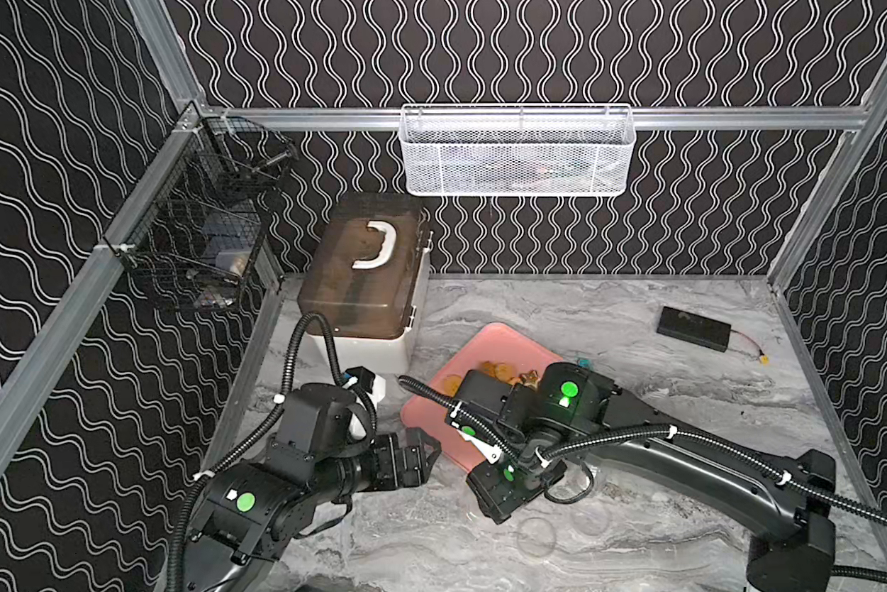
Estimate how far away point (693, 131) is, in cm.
100.0
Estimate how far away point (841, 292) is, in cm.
103.2
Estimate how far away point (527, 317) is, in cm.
115.2
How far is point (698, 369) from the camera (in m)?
1.068
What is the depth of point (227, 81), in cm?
91.2
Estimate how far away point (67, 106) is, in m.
0.665
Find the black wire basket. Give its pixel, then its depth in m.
(193, 227), 0.956 m
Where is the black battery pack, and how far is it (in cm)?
(679, 324), 112.0 cm
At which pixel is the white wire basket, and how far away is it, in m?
(491, 144), 0.608 m
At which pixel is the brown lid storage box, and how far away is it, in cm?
(367, 268), 96.3 cm
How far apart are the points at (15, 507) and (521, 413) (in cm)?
58.1
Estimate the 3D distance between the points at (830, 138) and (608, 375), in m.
0.608
